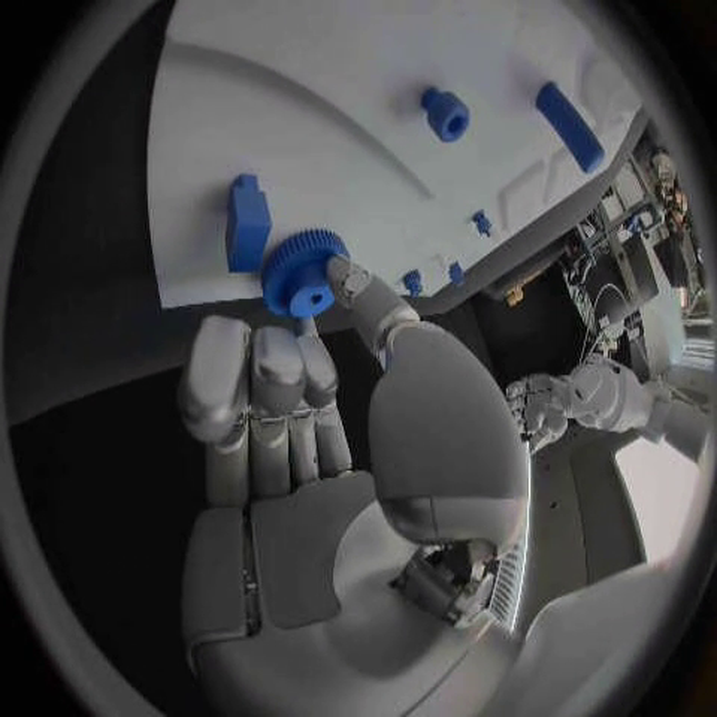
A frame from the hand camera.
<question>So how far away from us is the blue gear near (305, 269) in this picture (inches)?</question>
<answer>4.7</answer>
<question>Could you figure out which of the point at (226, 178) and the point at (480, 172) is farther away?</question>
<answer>point at (480, 172)</answer>
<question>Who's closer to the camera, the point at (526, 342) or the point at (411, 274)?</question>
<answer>point at (411, 274)</answer>
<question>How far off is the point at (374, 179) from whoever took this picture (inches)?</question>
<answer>3.6</answer>
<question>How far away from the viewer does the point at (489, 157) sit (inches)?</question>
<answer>3.4</answer>
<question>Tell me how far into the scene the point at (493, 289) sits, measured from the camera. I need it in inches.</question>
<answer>42.4</answer>
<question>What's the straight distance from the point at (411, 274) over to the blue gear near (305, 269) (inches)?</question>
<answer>5.5</answer>
